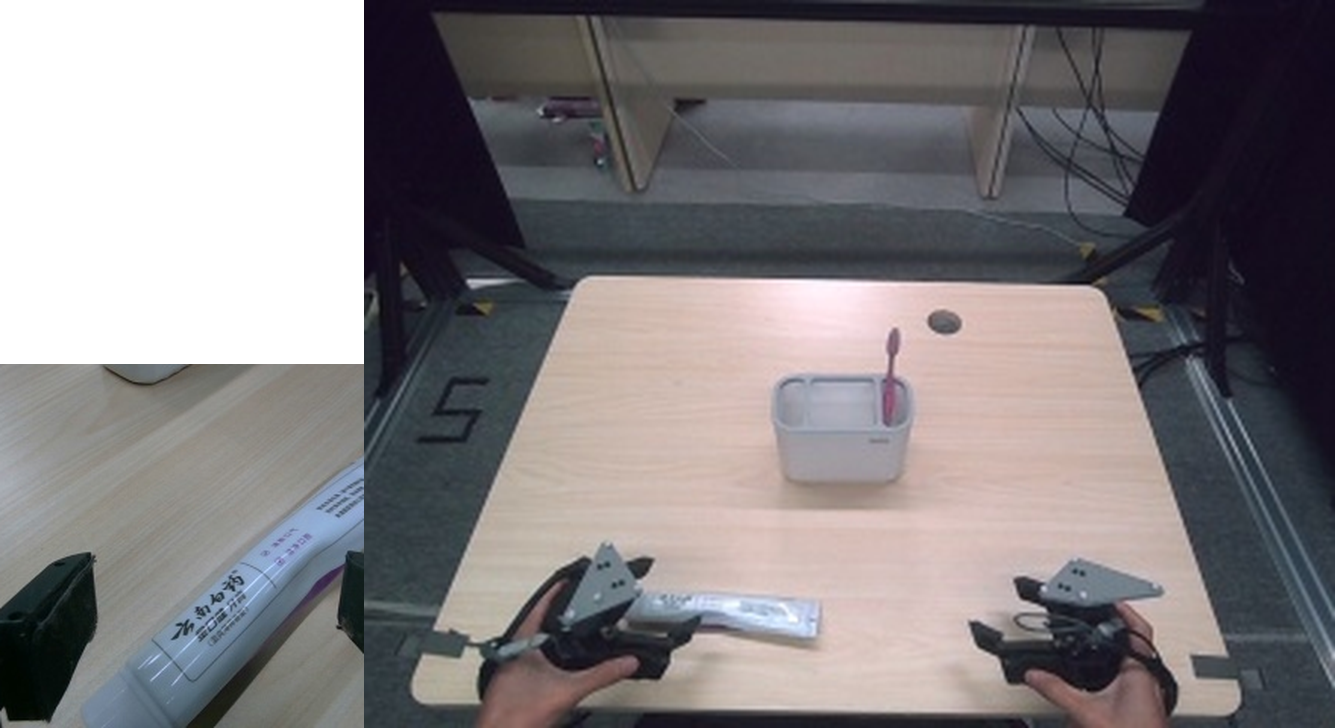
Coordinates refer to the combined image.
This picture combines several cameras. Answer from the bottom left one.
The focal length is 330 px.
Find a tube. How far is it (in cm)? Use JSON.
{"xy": [266, 591], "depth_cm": 11.9}
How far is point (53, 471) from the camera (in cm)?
19.4
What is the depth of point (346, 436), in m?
0.201
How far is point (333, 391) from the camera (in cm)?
22.6
